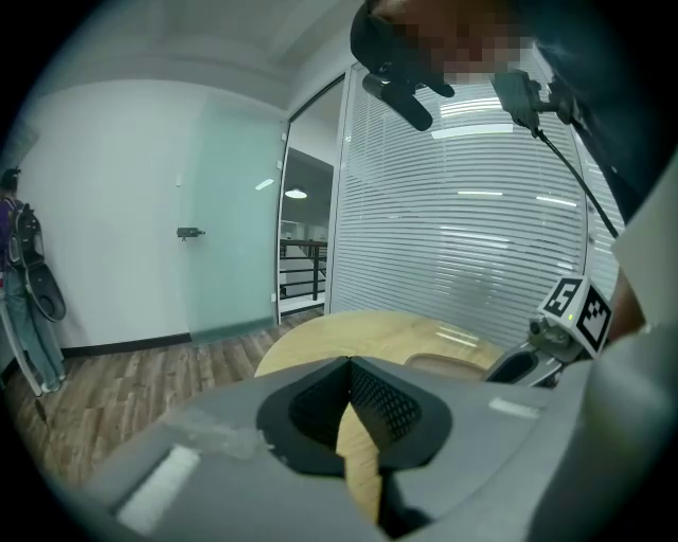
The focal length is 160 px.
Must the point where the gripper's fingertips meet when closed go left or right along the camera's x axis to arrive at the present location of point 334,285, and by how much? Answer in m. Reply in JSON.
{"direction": "left", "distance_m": 0.048}

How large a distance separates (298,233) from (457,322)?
2007mm

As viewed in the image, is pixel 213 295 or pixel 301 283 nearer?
pixel 213 295

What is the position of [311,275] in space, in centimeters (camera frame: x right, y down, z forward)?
(-44.4, 6.1, 241.2)

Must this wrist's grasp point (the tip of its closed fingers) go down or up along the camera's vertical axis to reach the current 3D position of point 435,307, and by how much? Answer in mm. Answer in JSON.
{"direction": "down", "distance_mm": 87}

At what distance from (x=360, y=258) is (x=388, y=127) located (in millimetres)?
702

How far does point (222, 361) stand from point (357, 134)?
1.829 meters

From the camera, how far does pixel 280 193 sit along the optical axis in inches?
56.82

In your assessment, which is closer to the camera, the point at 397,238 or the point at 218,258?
the point at 397,238

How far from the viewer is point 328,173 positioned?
220.8 cm

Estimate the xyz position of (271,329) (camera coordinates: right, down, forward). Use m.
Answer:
(-0.744, 0.624, 1.582)

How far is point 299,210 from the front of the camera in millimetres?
2057

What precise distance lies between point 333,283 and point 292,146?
169.5cm

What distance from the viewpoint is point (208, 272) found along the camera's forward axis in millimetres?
1147

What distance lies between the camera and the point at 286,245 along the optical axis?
6.221 feet

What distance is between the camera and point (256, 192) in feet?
4.231

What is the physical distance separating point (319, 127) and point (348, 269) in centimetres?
205.1

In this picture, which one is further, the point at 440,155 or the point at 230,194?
the point at 230,194

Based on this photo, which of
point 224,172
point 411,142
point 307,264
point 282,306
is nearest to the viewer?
point 411,142

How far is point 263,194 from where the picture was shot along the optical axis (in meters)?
1.332

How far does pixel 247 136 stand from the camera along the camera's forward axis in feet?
3.508

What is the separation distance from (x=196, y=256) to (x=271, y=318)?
3.192ft

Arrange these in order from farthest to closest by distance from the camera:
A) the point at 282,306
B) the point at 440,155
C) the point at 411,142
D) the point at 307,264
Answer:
the point at 307,264 > the point at 282,306 > the point at 411,142 > the point at 440,155

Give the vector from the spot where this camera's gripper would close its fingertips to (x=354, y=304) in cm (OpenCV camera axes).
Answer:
(6.3, 12.2, 73.4)

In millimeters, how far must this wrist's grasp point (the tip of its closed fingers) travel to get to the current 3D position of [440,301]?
584

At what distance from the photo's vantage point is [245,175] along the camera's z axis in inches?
46.32

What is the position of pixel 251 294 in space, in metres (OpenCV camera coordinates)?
(-0.887, 0.229, 1.458)
